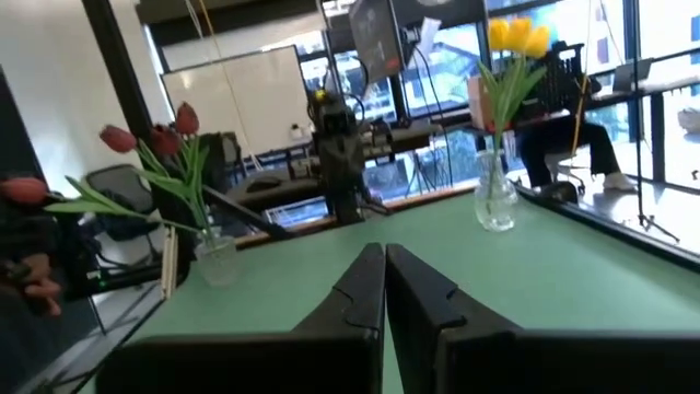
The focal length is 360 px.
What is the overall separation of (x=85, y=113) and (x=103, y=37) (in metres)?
3.038

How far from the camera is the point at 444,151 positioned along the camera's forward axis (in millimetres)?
3204

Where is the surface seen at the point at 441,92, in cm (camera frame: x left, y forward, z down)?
(-85.6, 359.1, -105.6)

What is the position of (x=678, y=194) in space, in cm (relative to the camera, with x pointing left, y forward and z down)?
(-229.6, 250.9, -1.7)

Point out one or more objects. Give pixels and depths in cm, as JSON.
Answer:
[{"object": "dark red tulips", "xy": [170, 148], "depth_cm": 46.5}]

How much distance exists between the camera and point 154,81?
3.229m

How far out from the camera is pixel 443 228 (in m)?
0.670

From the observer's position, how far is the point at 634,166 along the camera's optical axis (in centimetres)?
306.0

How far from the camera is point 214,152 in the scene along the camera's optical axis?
2345mm

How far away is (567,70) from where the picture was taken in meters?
2.219

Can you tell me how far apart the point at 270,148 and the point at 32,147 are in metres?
1.673

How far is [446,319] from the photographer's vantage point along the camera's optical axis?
0.203 ft

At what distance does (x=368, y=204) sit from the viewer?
79.0 centimetres

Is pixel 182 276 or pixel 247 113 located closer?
pixel 182 276

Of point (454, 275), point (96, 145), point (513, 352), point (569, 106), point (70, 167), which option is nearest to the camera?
point (513, 352)

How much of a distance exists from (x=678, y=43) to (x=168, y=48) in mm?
5151

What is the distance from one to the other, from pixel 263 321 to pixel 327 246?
23.0cm

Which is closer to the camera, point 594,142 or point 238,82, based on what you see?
point 594,142
